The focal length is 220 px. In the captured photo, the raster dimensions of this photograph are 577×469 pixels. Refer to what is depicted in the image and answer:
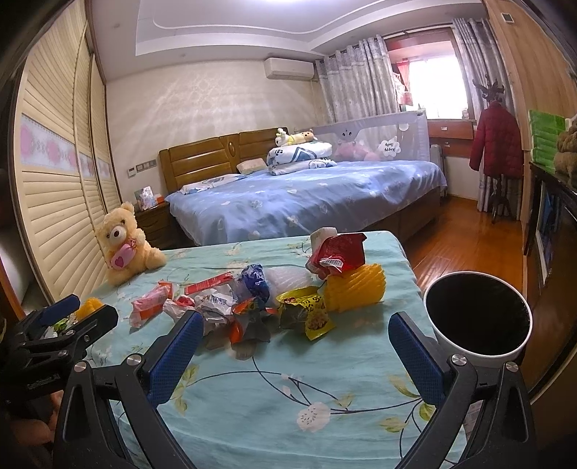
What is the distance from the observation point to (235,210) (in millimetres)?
737

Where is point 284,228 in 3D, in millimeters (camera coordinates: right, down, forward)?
(-13, -20, 723)

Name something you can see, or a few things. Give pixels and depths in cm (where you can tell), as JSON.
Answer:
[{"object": "yellow foam net", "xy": [353, 291]}, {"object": "red packet", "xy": [339, 253], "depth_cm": 27.9}, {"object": "white bin", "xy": [479, 318], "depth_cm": 28.8}, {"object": "yellow snack bag", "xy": [313, 313], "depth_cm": 25.4}, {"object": "blue wrapper", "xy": [256, 280], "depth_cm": 30.8}]

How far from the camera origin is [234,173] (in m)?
2.531

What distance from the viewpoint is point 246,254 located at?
516 millimetres

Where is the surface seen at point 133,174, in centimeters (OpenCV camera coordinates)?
(-167.5, -67.9, 194.6)

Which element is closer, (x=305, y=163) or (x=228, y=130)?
(x=305, y=163)

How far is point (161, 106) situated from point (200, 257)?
2.419m

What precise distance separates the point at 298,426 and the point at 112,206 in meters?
2.122

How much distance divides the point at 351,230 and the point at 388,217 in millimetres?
322

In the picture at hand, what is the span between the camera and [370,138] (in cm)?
198.7

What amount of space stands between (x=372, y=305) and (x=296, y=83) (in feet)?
11.483

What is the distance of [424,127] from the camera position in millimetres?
1482

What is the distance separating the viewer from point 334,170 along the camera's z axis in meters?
1.630

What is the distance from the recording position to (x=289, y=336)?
0.850ft

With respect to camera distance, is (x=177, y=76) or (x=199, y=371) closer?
(x=199, y=371)

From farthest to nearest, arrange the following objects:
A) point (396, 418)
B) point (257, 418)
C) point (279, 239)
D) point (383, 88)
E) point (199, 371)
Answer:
point (383, 88)
point (279, 239)
point (199, 371)
point (257, 418)
point (396, 418)

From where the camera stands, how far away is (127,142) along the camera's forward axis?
6.017 feet
